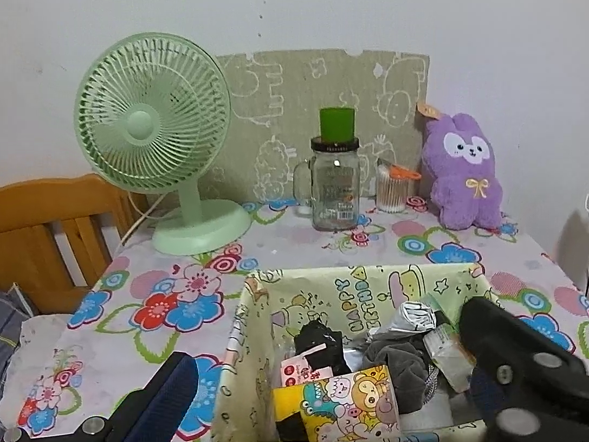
After a horizontal mirror of the image, is the purple plush bunny @ [457, 152] found to the right or left of the green desk fan @ [153, 103]?
A) right
B) left
Answer: B
Which side edge of the image is the purple plush bunny @ [457, 152] close to, right or left?
A) right
B) left
Answer: A
Starting from the middle of the photo, should the arm slide left or right to touch the green desk fan @ [153, 103]?
A) right
B) left
Answer: B
Suppose a radar at the camera lens pinged once. Would the echo off the green desk fan @ [153, 103] arrive after the echo off the purple plush bunny @ [457, 152]?
A) no
B) yes
Answer: A
If a list named the purple plush bunny @ [457, 152] as the bulky one and the green lid @ [336, 120] as the compact one, would the list contain an error?
A) no
B) yes
Answer: A
